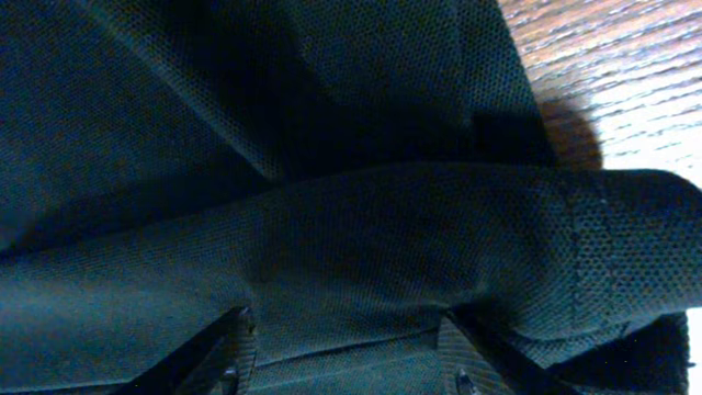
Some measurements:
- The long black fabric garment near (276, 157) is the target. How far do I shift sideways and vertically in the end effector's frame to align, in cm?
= 1.7 to the left, then 4.4 up
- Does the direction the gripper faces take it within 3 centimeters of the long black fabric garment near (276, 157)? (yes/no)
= No.
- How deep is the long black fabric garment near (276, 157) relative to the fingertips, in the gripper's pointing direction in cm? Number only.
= 1.1
